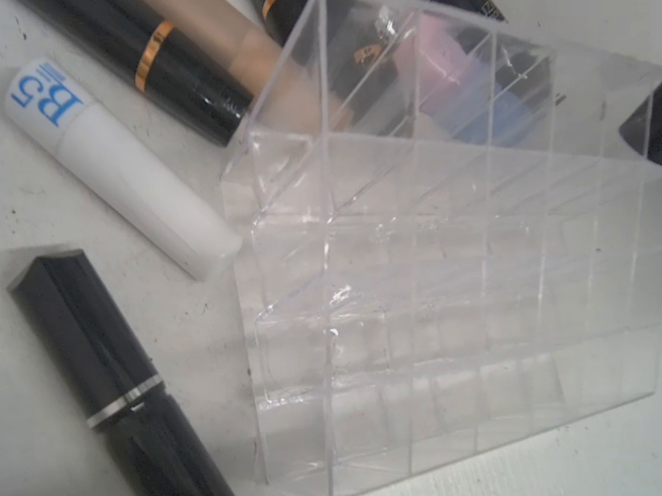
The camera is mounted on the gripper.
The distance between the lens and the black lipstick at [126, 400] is 0.104 metres.
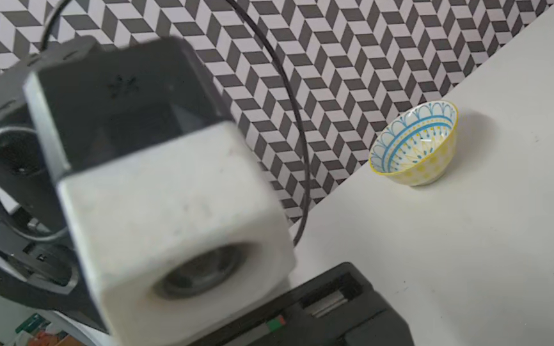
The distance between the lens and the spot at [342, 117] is 0.660 metres.
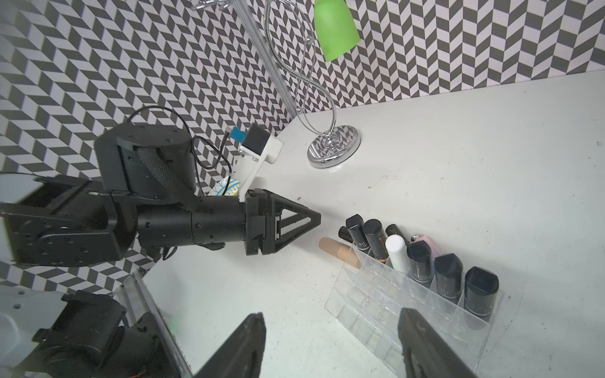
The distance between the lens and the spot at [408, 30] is 0.475 metres.
